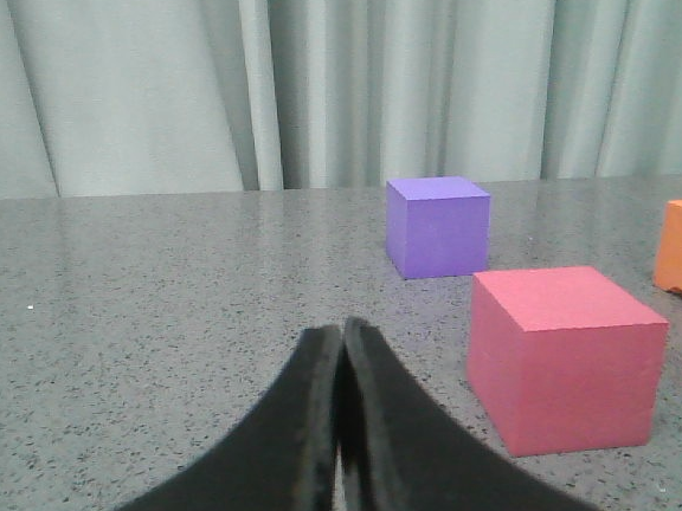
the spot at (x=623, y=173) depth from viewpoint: 70.8 centimeters
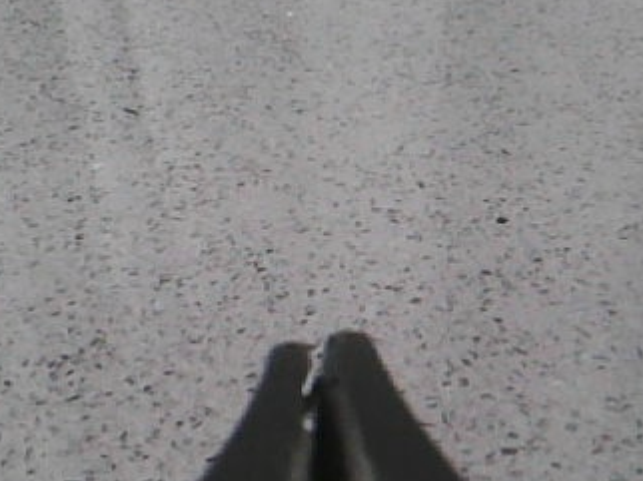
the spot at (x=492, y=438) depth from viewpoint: 20.8 centimeters
